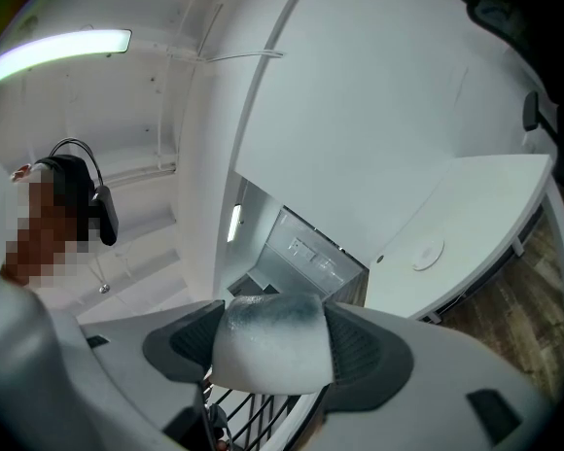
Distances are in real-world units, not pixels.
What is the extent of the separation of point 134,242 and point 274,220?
134.30 inches

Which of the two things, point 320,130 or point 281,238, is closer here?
point 320,130

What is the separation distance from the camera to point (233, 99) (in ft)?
3.329

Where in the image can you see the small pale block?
[271, 362]

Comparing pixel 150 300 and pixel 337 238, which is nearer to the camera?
pixel 337 238

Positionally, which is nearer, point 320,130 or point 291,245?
point 320,130

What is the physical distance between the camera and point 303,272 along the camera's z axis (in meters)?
4.236

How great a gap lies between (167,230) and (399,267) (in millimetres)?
3730

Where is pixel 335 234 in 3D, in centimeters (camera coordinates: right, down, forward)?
(39.0, 6.5, 103.4)

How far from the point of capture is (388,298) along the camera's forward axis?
1.586ft

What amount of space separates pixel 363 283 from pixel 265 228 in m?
2.914

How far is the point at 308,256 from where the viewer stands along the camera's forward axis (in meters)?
3.920

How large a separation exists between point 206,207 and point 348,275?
348.4 cm

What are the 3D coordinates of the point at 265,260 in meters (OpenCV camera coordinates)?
(-0.545, 1.183, 4.918)

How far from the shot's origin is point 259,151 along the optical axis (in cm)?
114.1

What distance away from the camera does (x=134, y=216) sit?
1.902 metres

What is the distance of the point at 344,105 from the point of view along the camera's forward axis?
71.1 centimetres

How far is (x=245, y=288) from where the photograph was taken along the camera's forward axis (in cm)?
490.9
